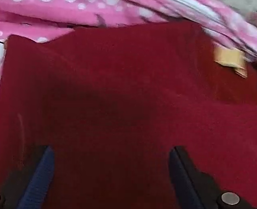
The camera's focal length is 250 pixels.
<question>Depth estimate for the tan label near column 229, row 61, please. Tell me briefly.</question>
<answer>It's roughly 0.229 m from the lens.</answer>
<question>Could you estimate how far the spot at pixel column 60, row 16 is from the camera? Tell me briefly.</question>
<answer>It's about 0.201 m away.</answer>
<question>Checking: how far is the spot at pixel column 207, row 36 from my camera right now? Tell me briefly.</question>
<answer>Somewhere near 0.225 m.</answer>
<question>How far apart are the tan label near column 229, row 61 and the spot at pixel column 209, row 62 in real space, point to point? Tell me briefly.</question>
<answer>Close to 0.026 m.</answer>
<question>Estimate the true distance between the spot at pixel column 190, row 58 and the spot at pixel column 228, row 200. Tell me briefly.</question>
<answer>~0.158 m</answer>
